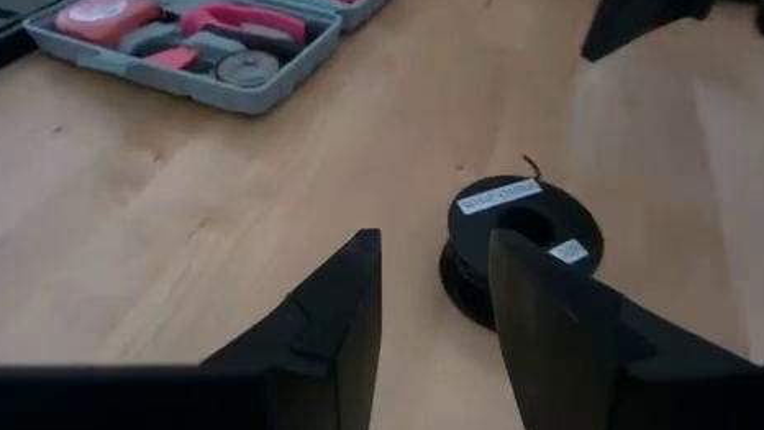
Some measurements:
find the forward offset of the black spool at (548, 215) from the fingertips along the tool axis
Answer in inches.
4.8 inches
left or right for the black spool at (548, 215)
Right
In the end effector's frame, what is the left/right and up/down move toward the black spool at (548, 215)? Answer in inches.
Right: 2.5 inches, down: 2.0 inches
